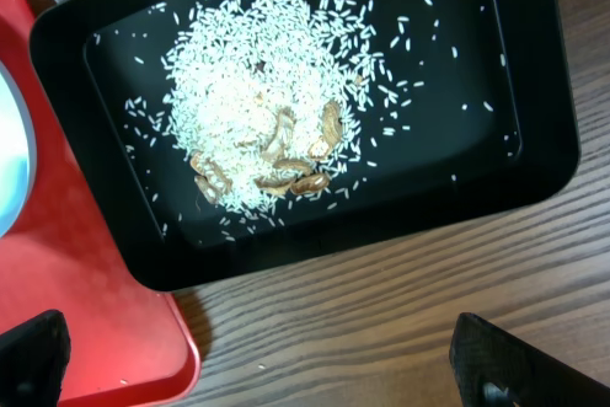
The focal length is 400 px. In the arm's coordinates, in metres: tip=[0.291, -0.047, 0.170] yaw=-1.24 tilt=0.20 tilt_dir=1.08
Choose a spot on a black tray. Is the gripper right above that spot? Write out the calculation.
Black tray: pixel (455, 173)
Where the gripper would land: (297, 165)
Offset right in the picture ≈ 0.099 m
Offset up in the picture ≈ -0.002 m
Picture right, in the arm's axes = (cos(yaw), sin(yaw)) = (cos(-1.24), sin(-1.24)) = (0.325, -0.946)
Picture up, in the arm's axes = (-sin(yaw), cos(yaw)) = (0.946, 0.325)
Move = offset right × picture right + offset up × picture up = 0.099 × (0.325, -0.946) + (-0.002) × (0.946, 0.325) = (0.030, -0.094) m
Goal = tip + move = (0.291, -0.047) + (0.030, -0.094) = (0.321, -0.141) m
Distance to move = √(0.030² + (-0.094)²) = 0.099 m
Lined up (within 0.02 m)? 0.099 ≥ 0.02, so no
